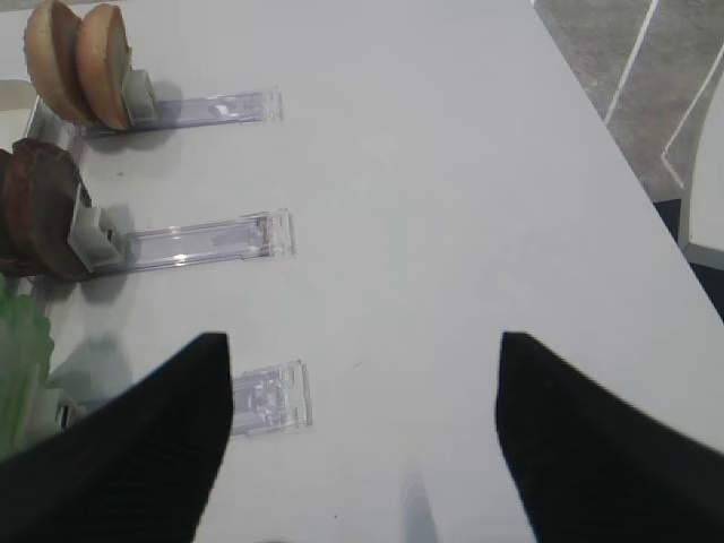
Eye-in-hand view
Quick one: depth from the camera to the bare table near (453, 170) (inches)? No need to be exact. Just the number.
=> 17
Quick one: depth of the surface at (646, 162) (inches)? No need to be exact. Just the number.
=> 60
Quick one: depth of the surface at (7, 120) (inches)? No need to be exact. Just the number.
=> 17
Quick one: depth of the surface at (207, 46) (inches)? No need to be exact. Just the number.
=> 20
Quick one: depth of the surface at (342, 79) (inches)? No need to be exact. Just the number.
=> 19
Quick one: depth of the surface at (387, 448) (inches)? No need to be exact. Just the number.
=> 12
